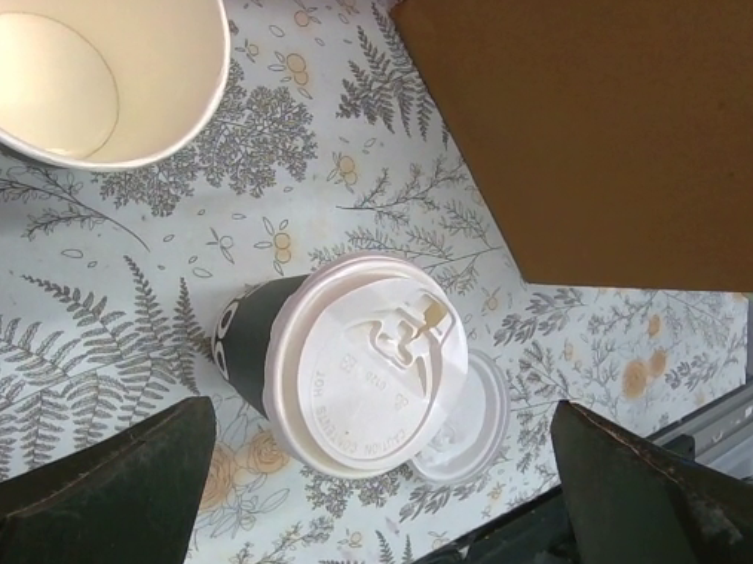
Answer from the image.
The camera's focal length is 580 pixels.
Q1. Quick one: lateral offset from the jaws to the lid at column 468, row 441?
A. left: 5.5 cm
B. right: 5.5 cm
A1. B

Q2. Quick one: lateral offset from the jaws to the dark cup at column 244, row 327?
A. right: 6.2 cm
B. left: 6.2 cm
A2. B

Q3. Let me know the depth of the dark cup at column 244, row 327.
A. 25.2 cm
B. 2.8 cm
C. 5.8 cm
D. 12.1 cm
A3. A

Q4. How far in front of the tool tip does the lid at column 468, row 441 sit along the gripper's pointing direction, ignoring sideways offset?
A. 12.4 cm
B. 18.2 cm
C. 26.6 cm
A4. A

